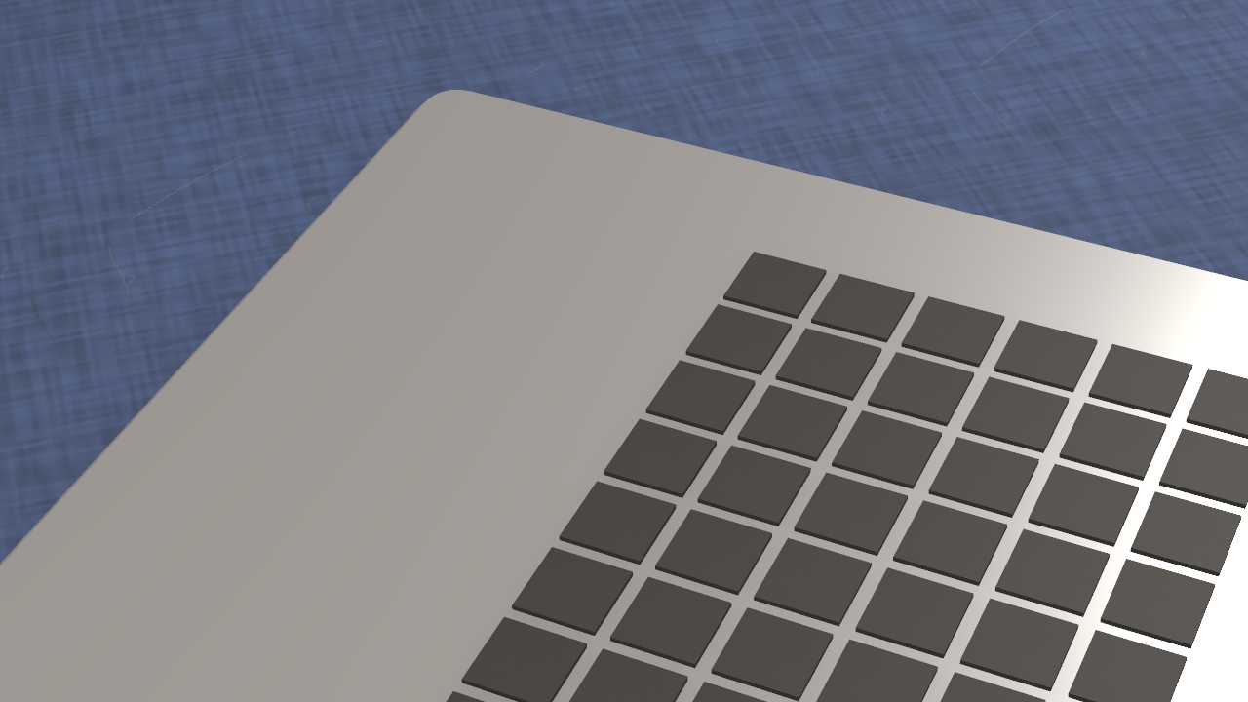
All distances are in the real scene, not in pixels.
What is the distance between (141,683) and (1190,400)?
0.666 feet

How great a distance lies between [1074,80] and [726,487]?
0.576ft

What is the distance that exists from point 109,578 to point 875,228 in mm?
176

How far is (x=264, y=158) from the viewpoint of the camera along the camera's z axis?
22.13 inches

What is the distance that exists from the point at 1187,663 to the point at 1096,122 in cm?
18.0

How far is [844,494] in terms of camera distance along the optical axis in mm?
453

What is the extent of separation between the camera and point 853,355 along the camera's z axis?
1.587 ft

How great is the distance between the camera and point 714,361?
484 millimetres

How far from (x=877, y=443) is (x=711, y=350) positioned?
0.041 metres

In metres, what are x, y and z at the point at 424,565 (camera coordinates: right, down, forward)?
(-0.036, 0.039, 0.443)

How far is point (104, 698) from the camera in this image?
42.0cm

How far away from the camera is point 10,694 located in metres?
0.421

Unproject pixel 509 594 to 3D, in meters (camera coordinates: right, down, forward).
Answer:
(-0.020, 0.043, 0.437)

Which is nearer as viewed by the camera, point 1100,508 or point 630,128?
point 1100,508

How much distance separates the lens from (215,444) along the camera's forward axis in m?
0.469

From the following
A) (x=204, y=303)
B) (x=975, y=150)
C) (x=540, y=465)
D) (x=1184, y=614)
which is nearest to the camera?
(x=1184, y=614)

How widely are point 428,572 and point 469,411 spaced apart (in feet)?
0.144

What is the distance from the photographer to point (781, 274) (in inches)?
19.84

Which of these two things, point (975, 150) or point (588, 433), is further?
point (975, 150)

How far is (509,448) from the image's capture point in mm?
466

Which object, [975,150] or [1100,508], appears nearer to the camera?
[1100,508]

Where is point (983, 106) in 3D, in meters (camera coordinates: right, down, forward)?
(0.083, -0.057, 0.572)

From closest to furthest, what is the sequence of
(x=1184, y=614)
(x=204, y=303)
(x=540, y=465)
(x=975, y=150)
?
(x=1184, y=614) < (x=540, y=465) < (x=204, y=303) < (x=975, y=150)
